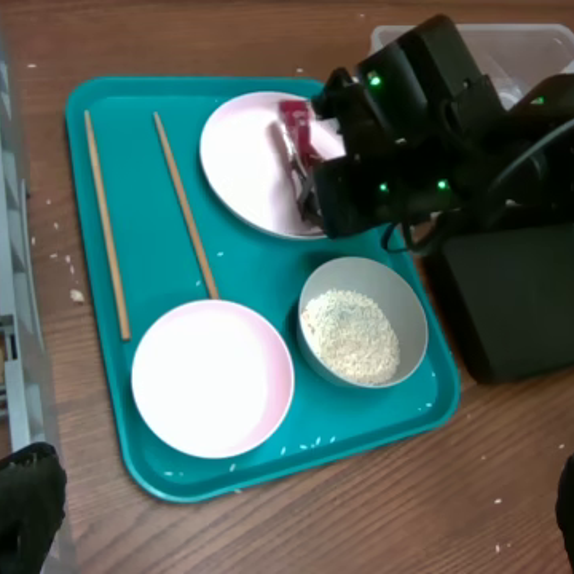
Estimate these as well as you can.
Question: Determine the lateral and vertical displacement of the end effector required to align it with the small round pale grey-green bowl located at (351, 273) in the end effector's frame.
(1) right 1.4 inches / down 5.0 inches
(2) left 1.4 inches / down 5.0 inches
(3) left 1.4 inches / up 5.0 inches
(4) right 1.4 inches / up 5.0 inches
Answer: 1

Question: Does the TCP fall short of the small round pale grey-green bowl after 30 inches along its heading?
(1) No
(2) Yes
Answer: 1

